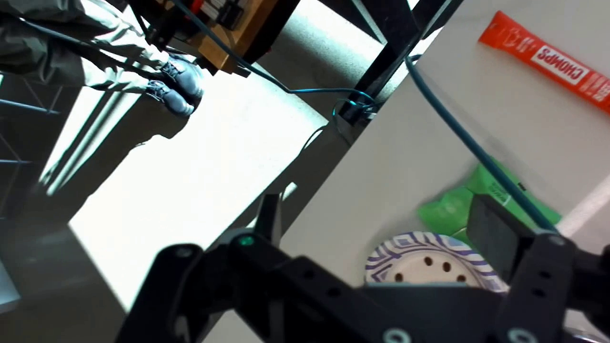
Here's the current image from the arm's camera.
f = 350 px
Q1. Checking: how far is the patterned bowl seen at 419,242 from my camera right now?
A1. 0.36 meters.

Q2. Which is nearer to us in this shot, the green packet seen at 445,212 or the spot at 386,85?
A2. The green packet seen at 445,212.

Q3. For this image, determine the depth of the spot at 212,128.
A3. 1.63 meters.

